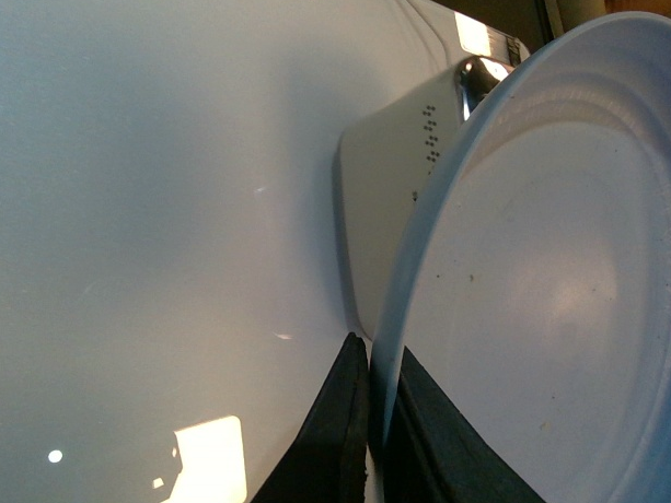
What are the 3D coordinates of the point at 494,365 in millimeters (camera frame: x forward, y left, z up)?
(135, -49, -35)

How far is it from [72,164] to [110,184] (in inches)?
1.16

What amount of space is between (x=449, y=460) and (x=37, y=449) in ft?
1.095

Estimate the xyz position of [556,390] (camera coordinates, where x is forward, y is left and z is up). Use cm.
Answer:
(15.6, -7.9, -5.0)

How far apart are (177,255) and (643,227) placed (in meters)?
0.327

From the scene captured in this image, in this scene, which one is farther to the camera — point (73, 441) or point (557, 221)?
point (73, 441)

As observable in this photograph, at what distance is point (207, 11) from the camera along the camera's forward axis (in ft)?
1.416

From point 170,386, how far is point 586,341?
30.7 centimetres

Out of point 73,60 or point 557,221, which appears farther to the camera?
point 73,60

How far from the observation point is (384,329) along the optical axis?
87 millimetres

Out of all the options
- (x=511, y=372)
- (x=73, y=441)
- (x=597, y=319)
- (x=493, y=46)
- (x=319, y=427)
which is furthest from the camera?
(x=493, y=46)

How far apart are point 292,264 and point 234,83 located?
0.624 ft

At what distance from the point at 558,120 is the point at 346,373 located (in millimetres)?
112

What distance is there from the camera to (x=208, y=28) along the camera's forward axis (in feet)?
1.408

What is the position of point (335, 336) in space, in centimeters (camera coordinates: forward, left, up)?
(45.6, 0.0, -8.8)

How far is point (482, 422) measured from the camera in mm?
135

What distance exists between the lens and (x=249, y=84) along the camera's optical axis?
1.462 feet

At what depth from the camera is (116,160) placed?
35.8cm

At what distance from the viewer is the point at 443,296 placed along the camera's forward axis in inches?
4.75

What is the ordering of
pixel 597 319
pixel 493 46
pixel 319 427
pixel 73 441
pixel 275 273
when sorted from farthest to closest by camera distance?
1. pixel 493 46
2. pixel 275 273
3. pixel 73 441
4. pixel 597 319
5. pixel 319 427

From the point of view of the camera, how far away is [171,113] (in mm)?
392

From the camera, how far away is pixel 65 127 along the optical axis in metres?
0.338

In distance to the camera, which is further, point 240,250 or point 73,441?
point 240,250
